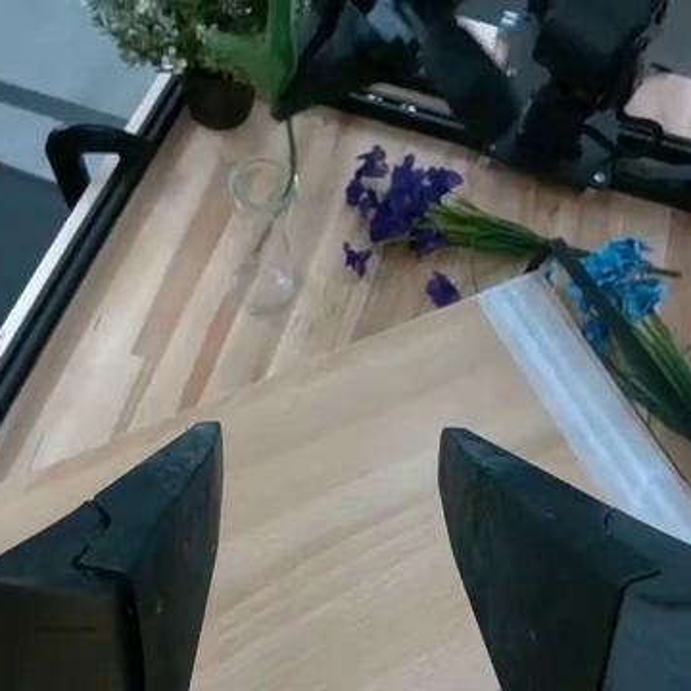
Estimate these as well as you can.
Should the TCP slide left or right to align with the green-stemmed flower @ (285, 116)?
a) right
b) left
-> b
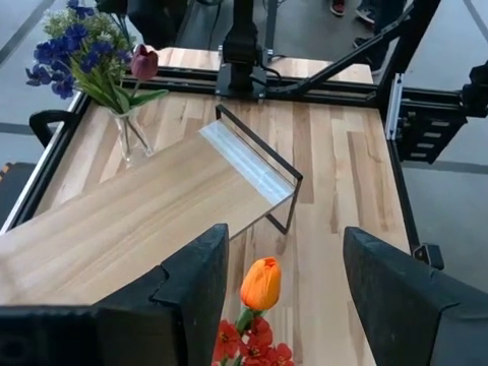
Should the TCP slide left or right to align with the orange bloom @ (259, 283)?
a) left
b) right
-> a
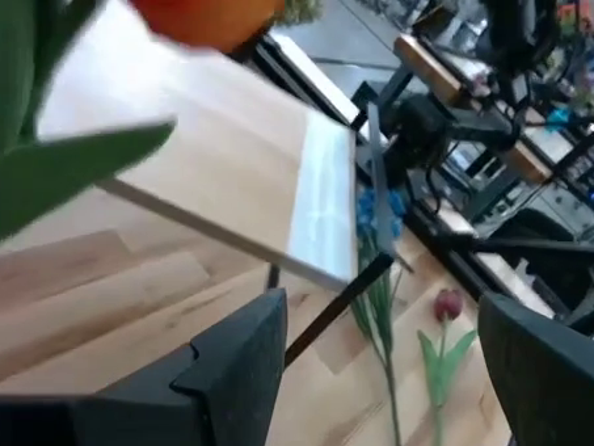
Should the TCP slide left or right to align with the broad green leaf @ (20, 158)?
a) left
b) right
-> a
